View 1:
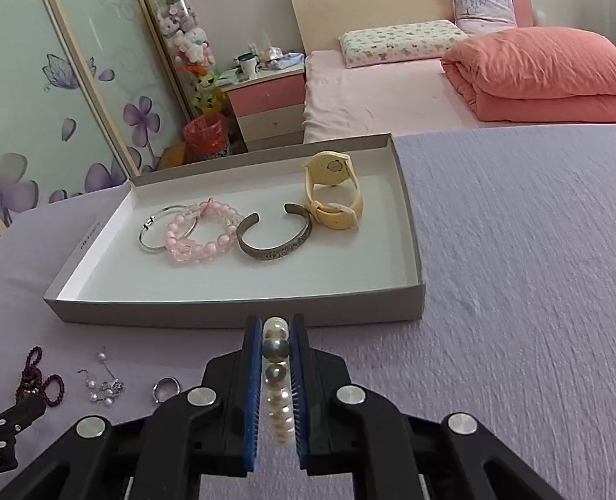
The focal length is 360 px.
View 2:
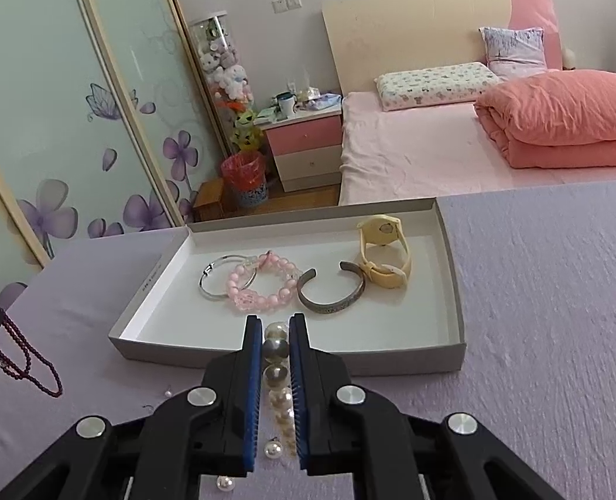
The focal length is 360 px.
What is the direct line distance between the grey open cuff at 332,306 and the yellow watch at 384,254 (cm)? 9.2 centimetres
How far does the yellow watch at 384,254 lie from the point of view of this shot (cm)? 38.1 centimetres
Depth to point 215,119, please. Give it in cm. 226.6 centimetres
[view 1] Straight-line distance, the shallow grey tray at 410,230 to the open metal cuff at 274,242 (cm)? 12.0 centimetres
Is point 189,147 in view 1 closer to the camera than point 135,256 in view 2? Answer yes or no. No
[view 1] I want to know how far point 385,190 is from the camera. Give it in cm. 33.4 centimetres
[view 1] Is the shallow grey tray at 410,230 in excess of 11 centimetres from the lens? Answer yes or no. Yes
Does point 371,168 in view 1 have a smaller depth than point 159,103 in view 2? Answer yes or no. Yes
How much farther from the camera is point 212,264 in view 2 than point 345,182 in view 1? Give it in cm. 7.3 centimetres
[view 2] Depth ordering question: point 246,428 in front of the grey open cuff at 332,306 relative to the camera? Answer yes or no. Yes
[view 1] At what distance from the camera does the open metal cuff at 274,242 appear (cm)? 31.4 centimetres
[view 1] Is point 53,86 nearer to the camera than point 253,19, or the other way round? Point 53,86
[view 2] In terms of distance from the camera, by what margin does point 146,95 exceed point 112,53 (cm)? 29.4 centimetres
